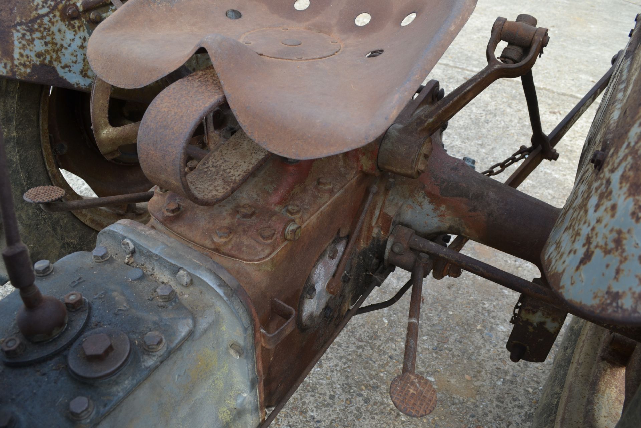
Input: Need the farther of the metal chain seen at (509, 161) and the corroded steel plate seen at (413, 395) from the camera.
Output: The metal chain
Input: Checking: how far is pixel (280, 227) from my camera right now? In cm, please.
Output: 102.4 cm
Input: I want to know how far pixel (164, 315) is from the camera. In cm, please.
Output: 93.1 cm
